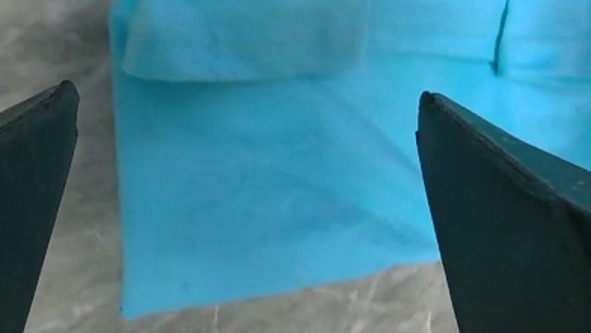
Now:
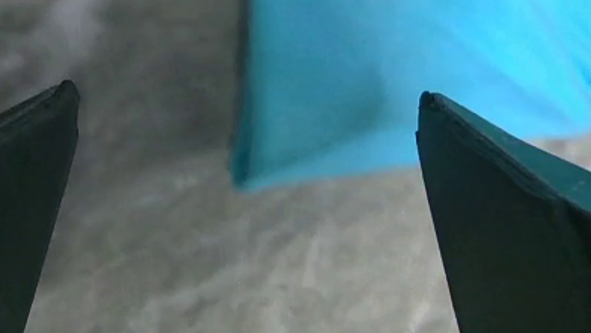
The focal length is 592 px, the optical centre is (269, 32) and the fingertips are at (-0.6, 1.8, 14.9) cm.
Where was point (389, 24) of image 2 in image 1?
[247, 176]
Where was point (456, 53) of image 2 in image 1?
[312, 198]
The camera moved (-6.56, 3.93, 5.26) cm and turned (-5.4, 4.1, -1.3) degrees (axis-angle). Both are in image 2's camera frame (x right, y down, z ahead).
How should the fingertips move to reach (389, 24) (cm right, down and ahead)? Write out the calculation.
Match in image 1: (247, 176)
Lens distortion: small
Corrected for the turn = (247, 176) rotated by (5.4, -4.1, 1.3) degrees = (203, 118)
Disparity in x = 203 − 389 = -186 px
Pixels from centre = 203 − 269 = -66 px
Depth = (focal length × move right − pixels from centre × move ahead) ÷ disparity = (592 × (-6.56) − (-66) × 5.26) ÷ (-186) = (-3883.52 − (-347.16)) ÷ (-186) = -3536.36 ÷ (-186) = 19.0 cm
Right of the camera = (x − centre x) × depth ÷ focal length = (389 − 269) × 19.0 ÷ 592 = 3.9 cm
Down from the camera = (y − centre y) × depth ÷ focal length = (24 − 32) × 19.0 ÷ 592 = -0.3 cm
Offset = (right, down, depth) − fingertips = (3.9, -0.3, 19.0) − (-0.6, 1.8, 14.9) = (4.5, -2.1, 4.1) cm
Would closing now pinch that exact spot? no
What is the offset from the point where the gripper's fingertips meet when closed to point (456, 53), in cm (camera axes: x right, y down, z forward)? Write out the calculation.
Match in image 1: (312, 198)
Lens distortion: small
Corrected for the turn = (312, 198) rotated by (5.4, -4.1, 1.3) degrees = (266, 139)
Disparity in x = 266 − 456 = -190 px
Pixels from centre = 266 − 269 = -3 px
Depth = (focal length × move right − pixels from centre × move ahead) ÷ disparity = (592 × (-6.56) − (-3) × 5.26) ÷ (-190) = (-3883.52 − (-15.78)) ÷ (-190) = -3867.74 ÷ (-190) = 20.4 cm
Right of the camera = (x − centre x) × depth ÷ focal length = (456 − 269) × 20.4 ÷ 592 = 6.4 cm
Down from the camera = (y − centre y) × depth ÷ focal length = (53 − 32) × 20.4 ÷ 592 = 0.7 cm
Offset = (right, down, depth) − fingertips = (6.4, 0.7, 20.4) − (-0.6, 1.8, 14.9) = (7.0, -1.1, 5.5) cm
Would closing now pinch that exact spot? no
